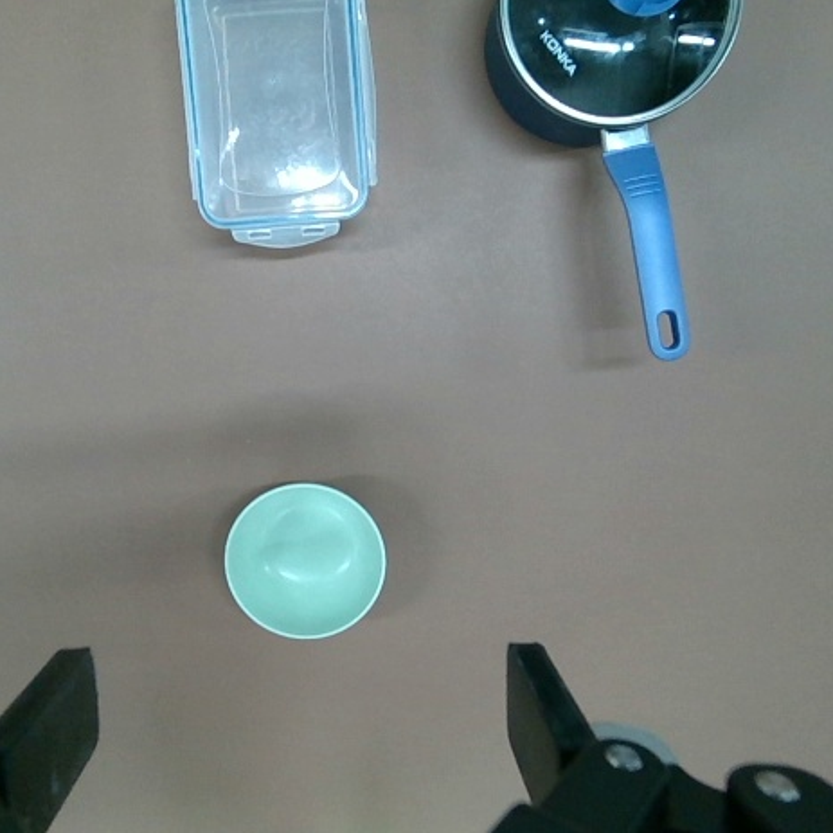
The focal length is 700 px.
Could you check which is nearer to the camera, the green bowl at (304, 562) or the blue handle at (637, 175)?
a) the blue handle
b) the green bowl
a
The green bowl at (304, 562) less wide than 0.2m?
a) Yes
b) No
a
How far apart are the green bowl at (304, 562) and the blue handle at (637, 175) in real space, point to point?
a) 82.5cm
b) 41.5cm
b
